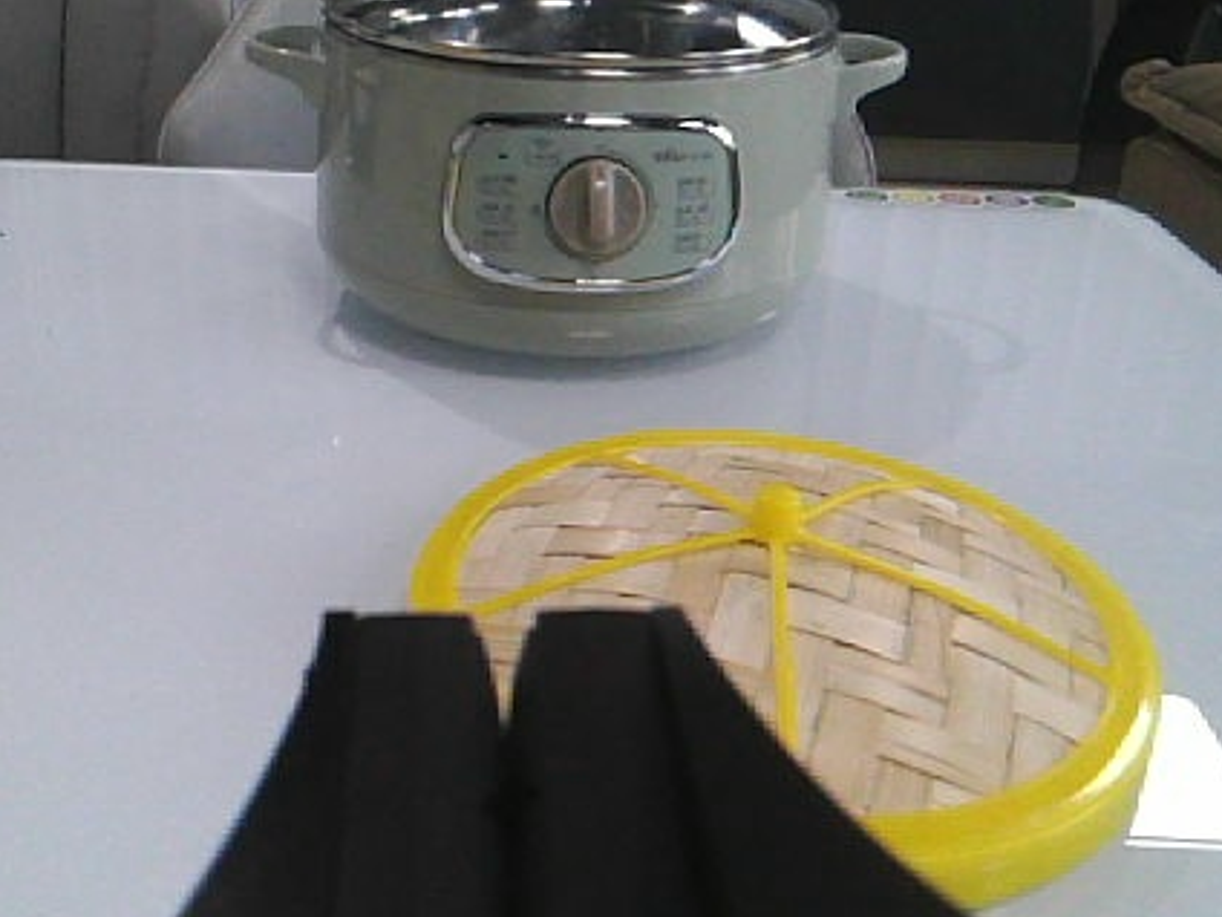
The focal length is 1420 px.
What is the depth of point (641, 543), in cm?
43.3
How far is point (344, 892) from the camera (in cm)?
8.3
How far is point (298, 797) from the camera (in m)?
0.09
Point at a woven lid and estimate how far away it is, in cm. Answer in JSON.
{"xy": [819, 627], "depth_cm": 39.4}
